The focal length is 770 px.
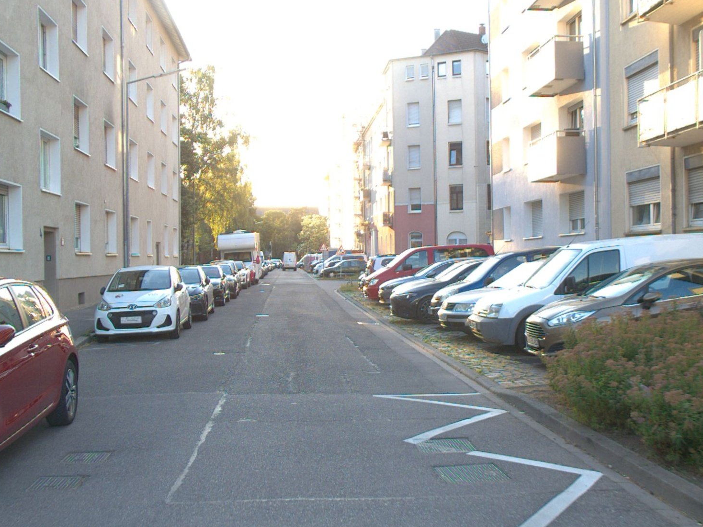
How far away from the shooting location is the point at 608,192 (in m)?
22.5

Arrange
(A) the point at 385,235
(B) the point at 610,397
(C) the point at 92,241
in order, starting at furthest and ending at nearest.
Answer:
(A) the point at 385,235, (C) the point at 92,241, (B) the point at 610,397

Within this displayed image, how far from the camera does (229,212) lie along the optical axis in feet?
199

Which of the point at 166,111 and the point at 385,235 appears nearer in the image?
the point at 166,111

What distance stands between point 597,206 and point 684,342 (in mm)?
16141

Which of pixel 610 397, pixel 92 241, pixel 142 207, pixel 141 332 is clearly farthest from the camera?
pixel 142 207

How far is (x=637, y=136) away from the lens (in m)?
20.7

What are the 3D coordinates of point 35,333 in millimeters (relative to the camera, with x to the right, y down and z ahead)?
(-2734, 582, 6793)

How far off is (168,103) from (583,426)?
126 ft

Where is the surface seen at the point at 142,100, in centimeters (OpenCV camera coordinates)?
(-932, -696, 3483)

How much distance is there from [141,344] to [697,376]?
39.7 feet

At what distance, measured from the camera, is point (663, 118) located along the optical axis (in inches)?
665

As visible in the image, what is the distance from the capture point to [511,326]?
12491mm

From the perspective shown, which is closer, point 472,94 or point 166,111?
point 166,111

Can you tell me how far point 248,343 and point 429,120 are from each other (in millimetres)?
51785

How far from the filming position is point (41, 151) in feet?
67.6

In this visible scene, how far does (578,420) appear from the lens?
7261 millimetres

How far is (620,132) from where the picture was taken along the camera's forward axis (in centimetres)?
2178

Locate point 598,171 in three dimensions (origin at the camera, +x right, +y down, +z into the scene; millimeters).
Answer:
(7310, -2598, 22673)

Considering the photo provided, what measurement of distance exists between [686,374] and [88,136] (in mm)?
23306

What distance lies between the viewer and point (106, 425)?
7721 millimetres

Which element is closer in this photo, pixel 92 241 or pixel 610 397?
pixel 610 397

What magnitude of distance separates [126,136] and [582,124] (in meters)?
17.5
